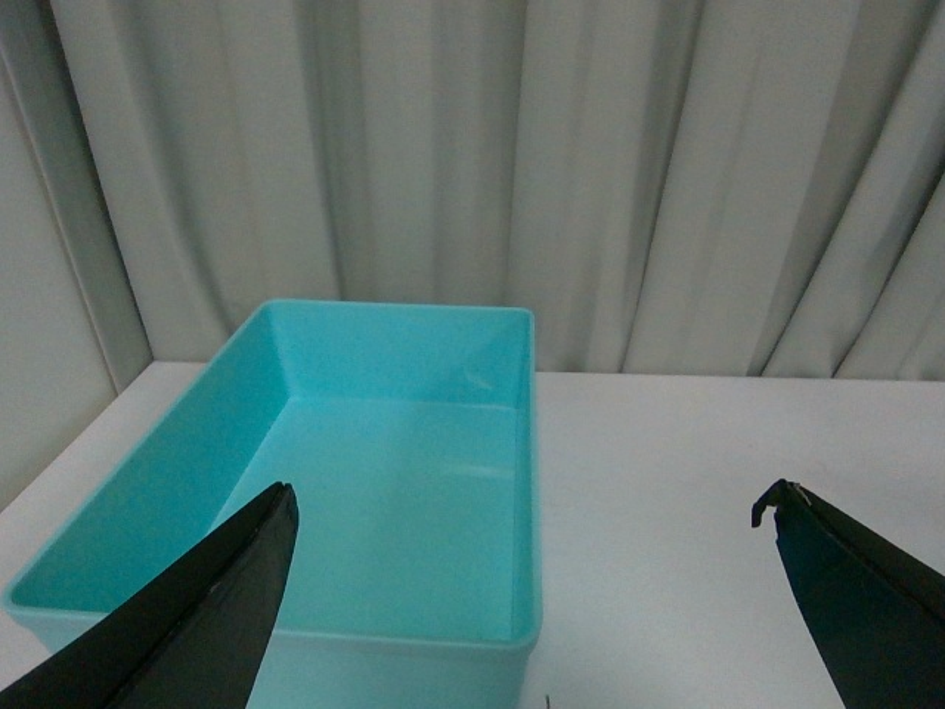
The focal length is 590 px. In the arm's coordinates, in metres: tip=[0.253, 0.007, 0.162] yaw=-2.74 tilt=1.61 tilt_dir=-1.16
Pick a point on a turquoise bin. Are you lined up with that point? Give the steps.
Turquoise bin: pixel (149, 504)
Spot straight below the gripper: below the picture
Gap right in the picture ≈ -0.200 m
Gap up in the picture ≈ 0.194 m
Picture right, in the arm's axes = (cos(yaw), sin(yaw)) = (cos(-2.74), sin(-2.74)) = (-0.920, -0.391)
Picture up, in the arm's axes = (-sin(yaw), cos(yaw)) = (0.391, -0.920)
Move = gap right * picture right + gap up * picture up = -0.200 * (-0.920, -0.391) + 0.194 * (0.391, -0.920) = (0.260, -0.100) m
Target = tip + move = (0.253, 0.007) + (0.260, -0.100) = (0.513, -0.093) m
Distance to move = sqrt(0.260^2 + (-0.100)^2) = 0.279 m
Lined up (within 0.02 m)? 0.279 >= 0.02, so no
